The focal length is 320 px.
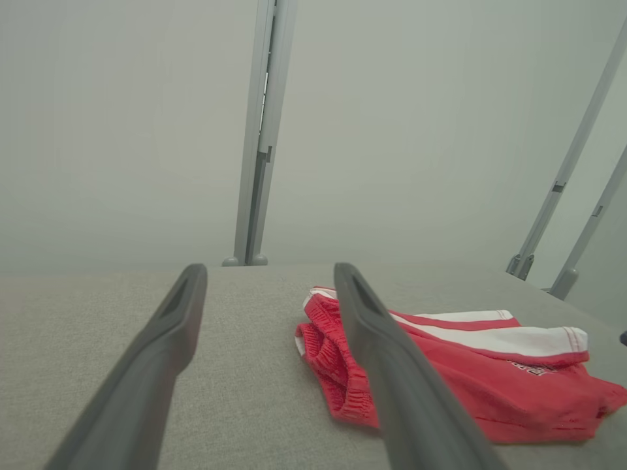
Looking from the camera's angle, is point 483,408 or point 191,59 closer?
point 483,408

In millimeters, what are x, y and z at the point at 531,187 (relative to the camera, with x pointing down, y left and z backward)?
(-147, -668, -1057)

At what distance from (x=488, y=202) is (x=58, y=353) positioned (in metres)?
1.08

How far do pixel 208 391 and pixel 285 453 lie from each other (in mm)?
73

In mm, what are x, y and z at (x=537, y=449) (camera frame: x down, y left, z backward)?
(168, -175, -255)

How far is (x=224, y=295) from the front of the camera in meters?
0.37

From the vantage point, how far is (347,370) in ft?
0.77

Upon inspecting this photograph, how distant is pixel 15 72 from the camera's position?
448 millimetres

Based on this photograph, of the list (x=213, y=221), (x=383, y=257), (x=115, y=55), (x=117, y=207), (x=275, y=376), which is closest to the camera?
(x=275, y=376)

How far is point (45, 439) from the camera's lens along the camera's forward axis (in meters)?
0.17

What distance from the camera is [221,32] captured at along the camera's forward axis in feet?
1.84

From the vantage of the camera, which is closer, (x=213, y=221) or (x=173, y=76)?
(x=173, y=76)

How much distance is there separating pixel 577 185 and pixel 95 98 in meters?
1.32

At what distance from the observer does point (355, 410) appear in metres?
0.22

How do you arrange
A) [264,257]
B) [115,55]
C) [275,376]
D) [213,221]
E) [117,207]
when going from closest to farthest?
1. [275,376]
2. [115,55]
3. [117,207]
4. [213,221]
5. [264,257]

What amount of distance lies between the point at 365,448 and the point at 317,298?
4.80 inches

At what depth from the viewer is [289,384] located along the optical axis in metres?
0.26

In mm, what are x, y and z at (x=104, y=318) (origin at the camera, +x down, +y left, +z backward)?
(81, 202, -286)

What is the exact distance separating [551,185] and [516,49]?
1.551 feet

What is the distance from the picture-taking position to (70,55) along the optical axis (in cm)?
47.4

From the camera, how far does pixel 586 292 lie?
106.0 cm

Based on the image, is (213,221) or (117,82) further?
(213,221)

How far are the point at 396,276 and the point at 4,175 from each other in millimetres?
680
